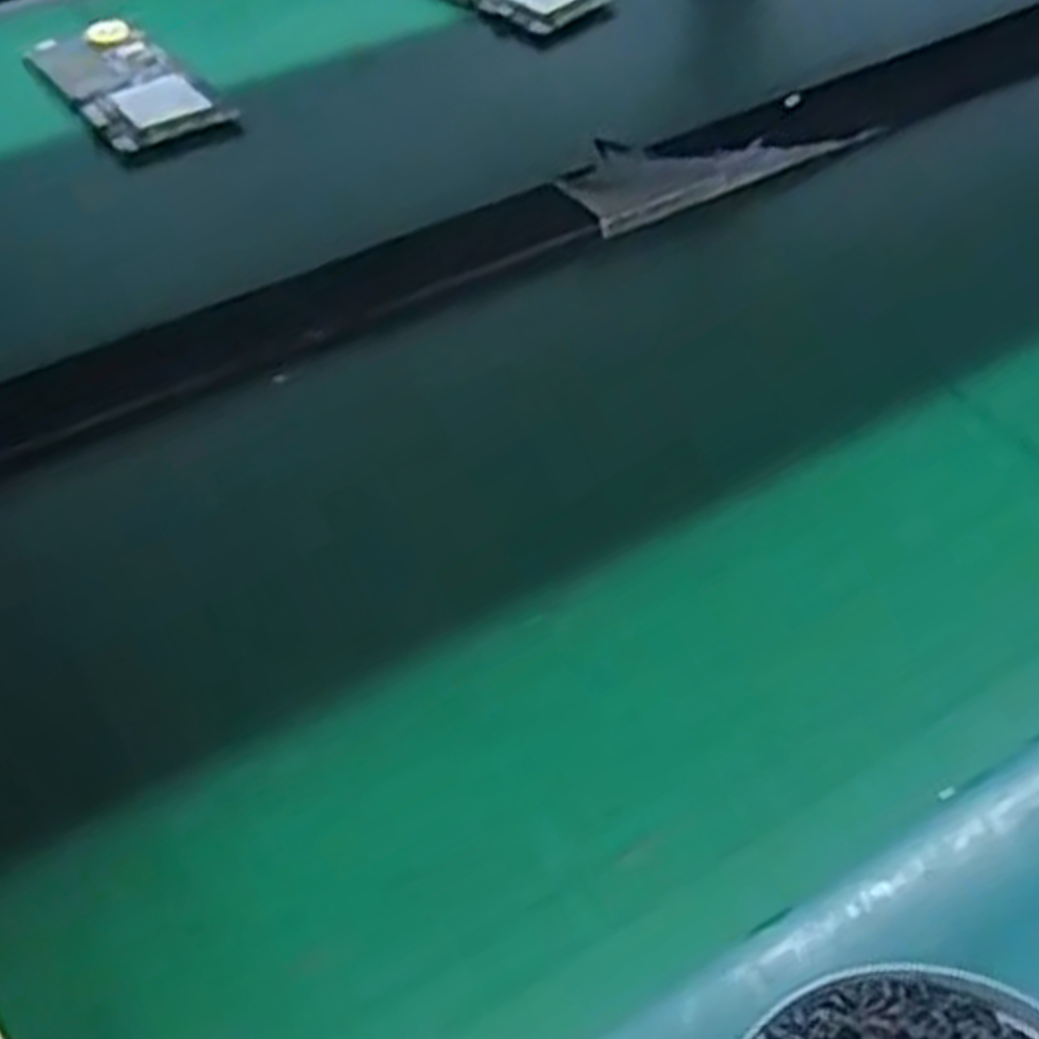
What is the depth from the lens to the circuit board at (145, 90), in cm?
72.7
